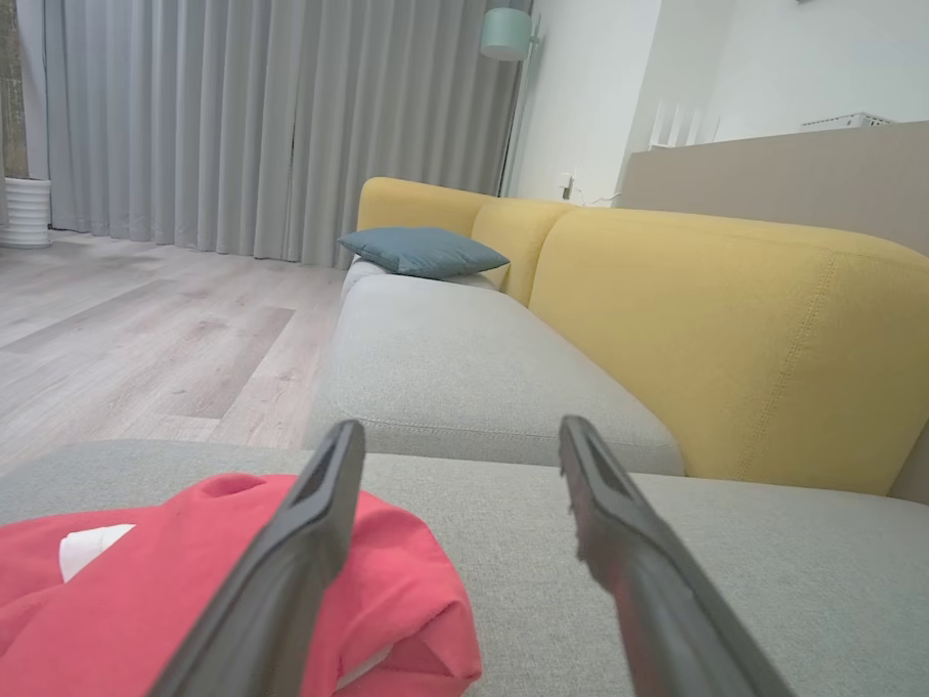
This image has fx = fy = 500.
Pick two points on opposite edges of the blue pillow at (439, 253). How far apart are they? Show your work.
Real size ≈ 65.6 cm
Edges: (339, 240), (509, 263)
Size in pixels = √((509 - 339)² + (263 - 240)²) = 172 px
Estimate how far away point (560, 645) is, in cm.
29.6
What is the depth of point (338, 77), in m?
3.265
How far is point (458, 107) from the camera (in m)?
3.447
